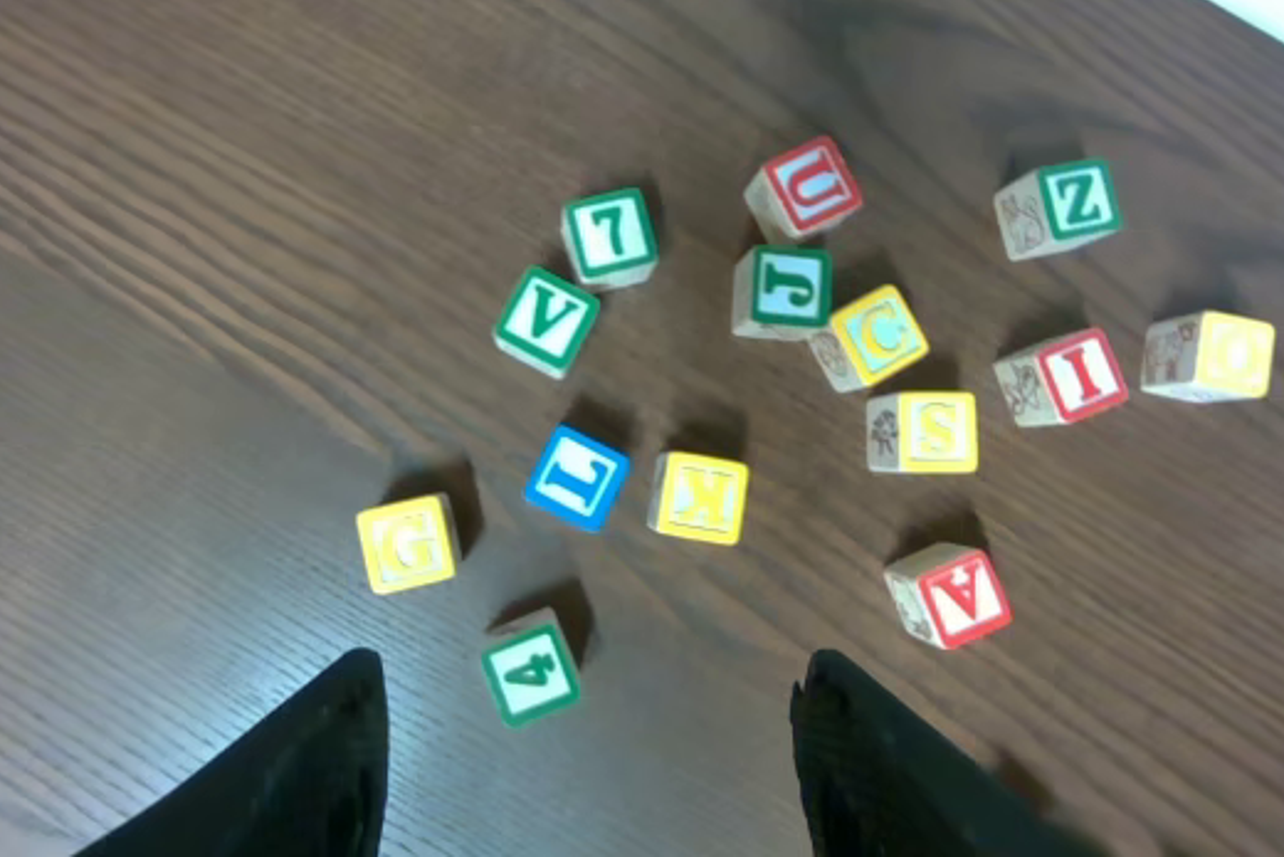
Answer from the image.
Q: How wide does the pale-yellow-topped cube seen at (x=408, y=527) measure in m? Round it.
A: Close to 0.03 m.
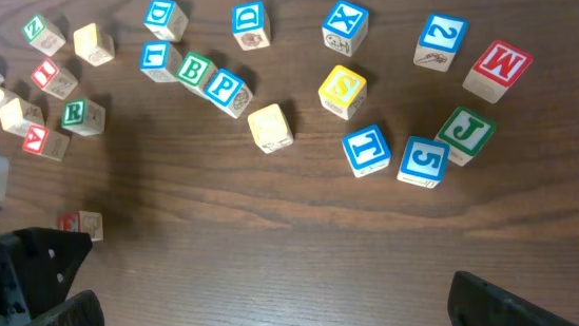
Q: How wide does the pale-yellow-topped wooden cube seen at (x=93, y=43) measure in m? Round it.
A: Close to 0.04 m.
